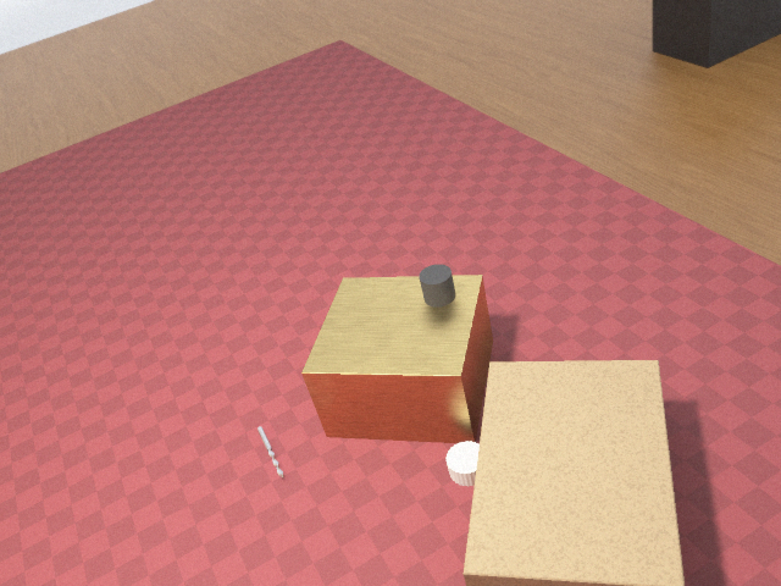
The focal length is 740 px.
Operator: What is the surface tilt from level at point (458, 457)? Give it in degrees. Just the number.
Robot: 0
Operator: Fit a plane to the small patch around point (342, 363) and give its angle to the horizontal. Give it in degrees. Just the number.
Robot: 0
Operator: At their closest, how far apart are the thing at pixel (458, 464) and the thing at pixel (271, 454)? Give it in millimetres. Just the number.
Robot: 132
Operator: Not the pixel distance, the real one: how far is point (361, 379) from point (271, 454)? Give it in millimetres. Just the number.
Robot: 115
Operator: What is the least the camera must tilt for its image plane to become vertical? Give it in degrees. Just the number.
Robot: 37
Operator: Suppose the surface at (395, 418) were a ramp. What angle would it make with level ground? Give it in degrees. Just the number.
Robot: 90
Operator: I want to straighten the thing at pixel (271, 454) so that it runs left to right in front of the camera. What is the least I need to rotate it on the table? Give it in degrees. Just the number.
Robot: 64
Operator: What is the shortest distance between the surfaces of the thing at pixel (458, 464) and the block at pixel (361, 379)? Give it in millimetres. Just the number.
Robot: 9
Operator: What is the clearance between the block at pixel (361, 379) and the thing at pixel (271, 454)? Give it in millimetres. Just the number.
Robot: 44
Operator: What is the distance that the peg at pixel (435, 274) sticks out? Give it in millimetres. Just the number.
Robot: 24
